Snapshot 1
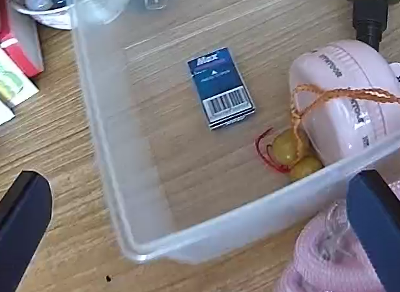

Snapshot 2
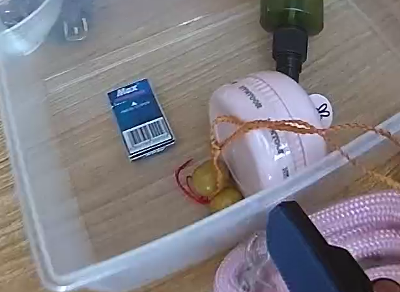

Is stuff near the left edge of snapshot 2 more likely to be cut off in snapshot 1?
No.
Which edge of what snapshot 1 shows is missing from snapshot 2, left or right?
Left.
